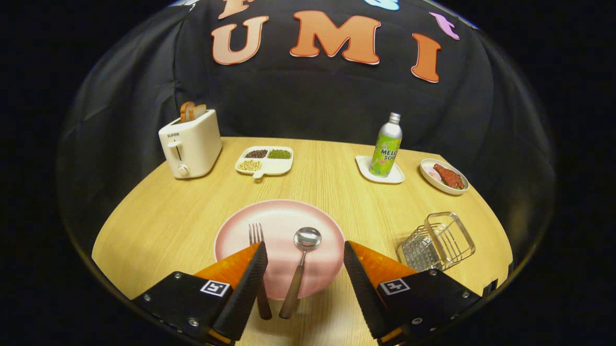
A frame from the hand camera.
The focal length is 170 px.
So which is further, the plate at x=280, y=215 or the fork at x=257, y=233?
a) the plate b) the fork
a)
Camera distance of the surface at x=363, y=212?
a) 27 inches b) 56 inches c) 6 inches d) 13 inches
d)
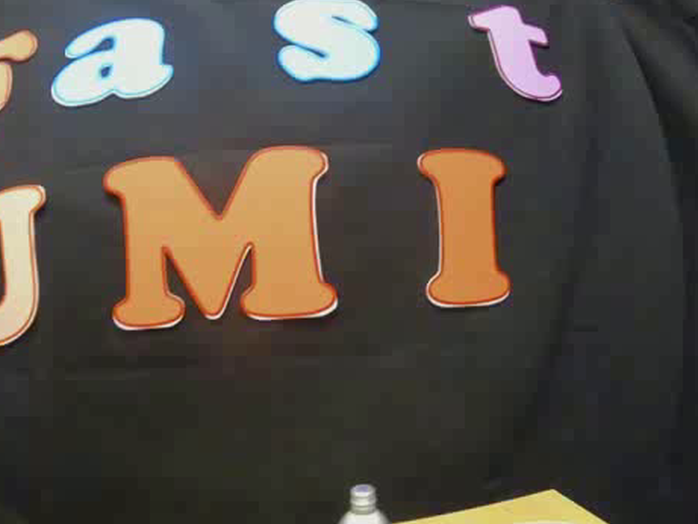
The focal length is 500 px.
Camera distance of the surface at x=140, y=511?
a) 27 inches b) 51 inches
a)
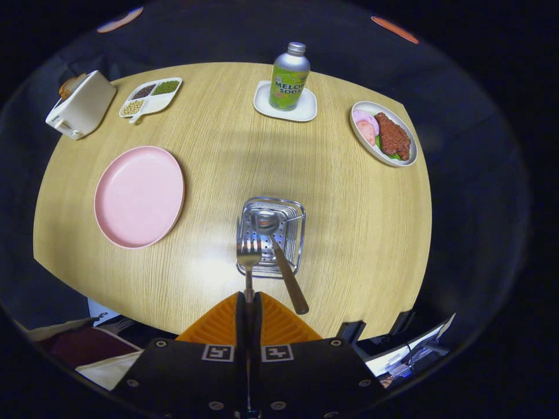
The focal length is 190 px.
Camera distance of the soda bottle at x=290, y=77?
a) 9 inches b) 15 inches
a)
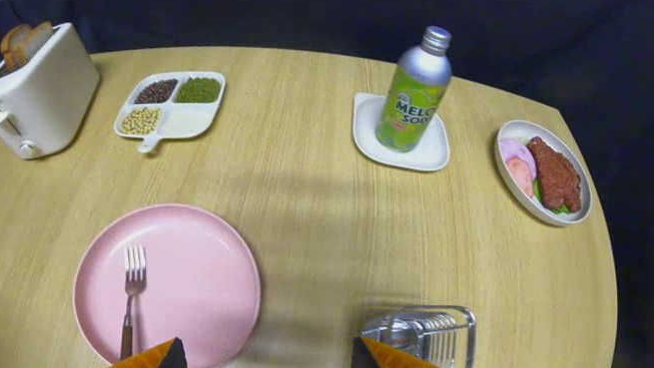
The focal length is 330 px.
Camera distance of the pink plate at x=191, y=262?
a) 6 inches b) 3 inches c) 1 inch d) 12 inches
d)
